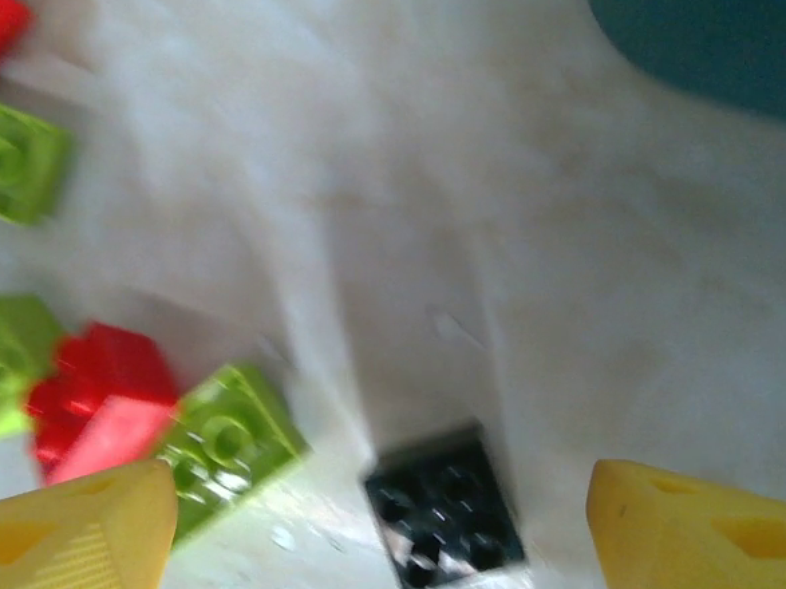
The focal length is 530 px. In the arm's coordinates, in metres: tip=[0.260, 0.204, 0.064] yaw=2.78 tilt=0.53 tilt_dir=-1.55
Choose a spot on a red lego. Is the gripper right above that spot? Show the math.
Red lego: at (101, 412)
Where the gripper would land: (421, 422)
Error right in the picture: about -0.076 m
Error up in the picture: about 0.006 m
Picture right, in the arm's axes = (cos(yaw), sin(yaw)) = (cos(2.78), sin(2.78)) = (-0.935, 0.354)
Picture up, in the arm's axes = (-sin(yaw), cos(yaw)) = (-0.354, -0.935)
Move = error right * picture right + error up * picture up = -0.076 * (-0.935, 0.354) + 0.006 * (-0.354, -0.935) = (0.069, -0.033) m
Goal = tip + move = (0.260, 0.204) + (0.069, -0.033) = (0.329, 0.171) m
Length of the move = sqrt(0.069^2 + (-0.033)^2) = 0.076 m
Lined up (within 0.02 m)? 0.076 >= 0.02, so no
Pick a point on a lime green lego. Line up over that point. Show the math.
Lime green lego: at (8, 155)
Where the gripper would land: (421, 422)
Error right in the picture: about -0.121 m
Error up in the picture: about 0.077 m
Picture right, in the arm's axes = (cos(yaw), sin(yaw)) = (cos(2.78), sin(2.78)) = (-0.935, 0.354)
Picture up, in the arm's axes = (-sin(yaw), cos(yaw)) = (-0.354, -0.935)
Move = error right * picture right + error up * picture up = -0.121 * (-0.935, 0.354) + 0.077 * (-0.354, -0.935) = (0.086, -0.115) m
Goal = tip + move = (0.260, 0.204) + (0.086, -0.115) = (0.346, 0.089) m
Length of the move = sqrt(0.086^2 + (-0.115)^2) = 0.144 m
Lined up before the move (within 0.02 m)? 0.144 >= 0.02, so no
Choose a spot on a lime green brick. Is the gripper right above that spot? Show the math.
Lime green brick: at (232, 437)
Where the gripper would land: (421, 422)
Error right in the picture: about -0.050 m
Error up in the picture: about -0.004 m
Picture right, in the arm's axes = (cos(yaw), sin(yaw)) = (cos(2.78), sin(2.78)) = (-0.935, 0.354)
Picture up, in the arm's axes = (-sin(yaw), cos(yaw)) = (-0.354, -0.935)
Move = error right * picture right + error up * picture up = -0.050 * (-0.935, 0.354) + (-0.004) * (-0.354, -0.935) = (0.048, -0.014) m
Goal = tip + move = (0.260, 0.204) + (0.048, -0.014) = (0.308, 0.190) m
Length of the move = sqrt(0.048^2 + (-0.014)^2) = 0.050 m
Lined up (within 0.02 m)? 0.050 >= 0.02, so no
